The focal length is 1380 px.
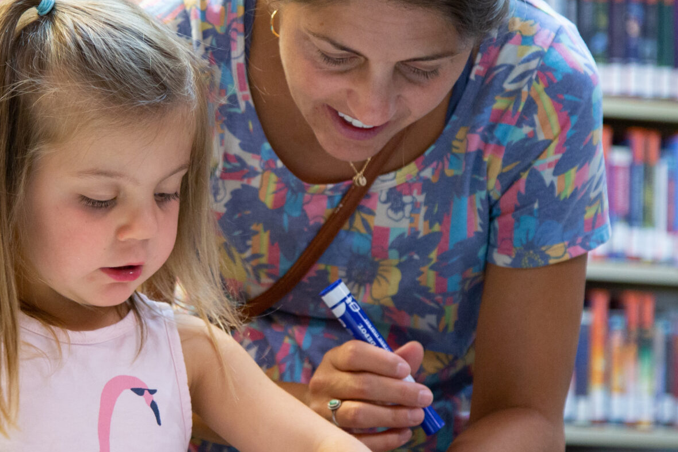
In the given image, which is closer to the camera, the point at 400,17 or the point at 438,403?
the point at 400,17

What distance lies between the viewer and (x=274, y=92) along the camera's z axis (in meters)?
1.31

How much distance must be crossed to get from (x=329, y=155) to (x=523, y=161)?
0.59ft

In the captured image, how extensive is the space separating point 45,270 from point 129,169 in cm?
11

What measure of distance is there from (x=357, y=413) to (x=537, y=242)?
259 mm

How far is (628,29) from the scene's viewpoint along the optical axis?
3462 millimetres

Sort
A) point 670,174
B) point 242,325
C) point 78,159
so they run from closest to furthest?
1. point 78,159
2. point 242,325
3. point 670,174

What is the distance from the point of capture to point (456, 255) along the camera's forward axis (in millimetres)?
1343

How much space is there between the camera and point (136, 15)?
1.16m

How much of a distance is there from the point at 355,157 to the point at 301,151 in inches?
4.1

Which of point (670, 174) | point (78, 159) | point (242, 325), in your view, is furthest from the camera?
point (670, 174)

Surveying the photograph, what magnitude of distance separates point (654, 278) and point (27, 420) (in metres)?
2.55

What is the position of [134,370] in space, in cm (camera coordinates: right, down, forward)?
(-16, 12, 110)

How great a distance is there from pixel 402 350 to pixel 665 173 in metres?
2.37

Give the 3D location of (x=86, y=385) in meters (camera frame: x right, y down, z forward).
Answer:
(-0.20, 0.13, 1.07)

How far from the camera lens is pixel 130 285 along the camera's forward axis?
1072 millimetres

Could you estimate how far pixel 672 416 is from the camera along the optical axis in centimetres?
347

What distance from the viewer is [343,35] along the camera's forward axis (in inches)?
44.7

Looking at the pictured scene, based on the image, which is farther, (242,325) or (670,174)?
(670,174)

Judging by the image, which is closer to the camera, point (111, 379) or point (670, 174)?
point (111, 379)

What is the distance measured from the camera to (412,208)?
4.35 feet

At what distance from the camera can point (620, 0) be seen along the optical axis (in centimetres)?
346

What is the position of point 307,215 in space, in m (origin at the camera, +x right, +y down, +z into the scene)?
(-0.03, -0.01, 1.32)
